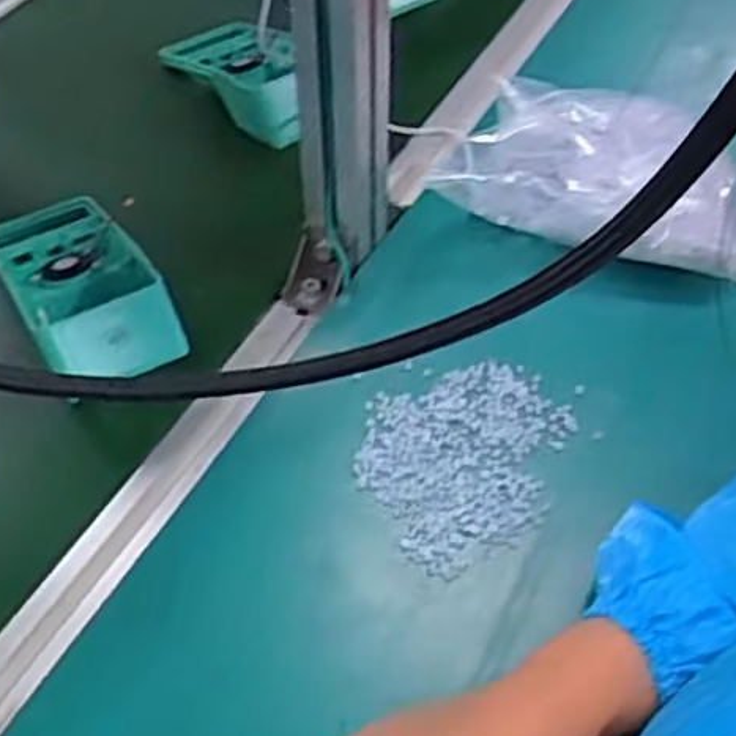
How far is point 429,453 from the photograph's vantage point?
1.793 feet

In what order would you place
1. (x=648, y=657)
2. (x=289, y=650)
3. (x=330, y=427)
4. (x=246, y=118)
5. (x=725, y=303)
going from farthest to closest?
(x=246, y=118) > (x=725, y=303) > (x=330, y=427) > (x=289, y=650) > (x=648, y=657)

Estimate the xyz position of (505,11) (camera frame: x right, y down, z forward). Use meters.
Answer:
(0.126, -0.326, 0.882)

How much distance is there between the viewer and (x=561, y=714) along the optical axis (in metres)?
0.399

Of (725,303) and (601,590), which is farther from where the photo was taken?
(725,303)

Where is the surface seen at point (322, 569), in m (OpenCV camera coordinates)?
(-0.024, 0.105, 0.493)

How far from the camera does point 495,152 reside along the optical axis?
0.640 meters

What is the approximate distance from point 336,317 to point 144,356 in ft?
0.391

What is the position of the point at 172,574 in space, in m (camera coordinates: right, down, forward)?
(-0.099, 0.104, 0.480)

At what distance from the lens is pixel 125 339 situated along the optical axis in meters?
0.561

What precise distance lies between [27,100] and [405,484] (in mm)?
531

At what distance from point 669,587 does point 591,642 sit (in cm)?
4.3

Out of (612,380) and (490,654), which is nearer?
(490,654)

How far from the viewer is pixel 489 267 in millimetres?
641

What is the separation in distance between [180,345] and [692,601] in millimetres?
326

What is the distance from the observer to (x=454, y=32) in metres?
0.842

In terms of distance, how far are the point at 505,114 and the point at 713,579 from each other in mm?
362

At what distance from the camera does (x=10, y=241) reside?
655 millimetres

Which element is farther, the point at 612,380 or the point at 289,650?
the point at 612,380

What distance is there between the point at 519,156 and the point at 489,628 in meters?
0.324

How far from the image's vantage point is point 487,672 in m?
0.462

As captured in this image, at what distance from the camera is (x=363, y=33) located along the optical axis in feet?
2.537

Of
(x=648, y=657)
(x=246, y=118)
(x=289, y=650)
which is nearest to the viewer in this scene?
(x=648, y=657)
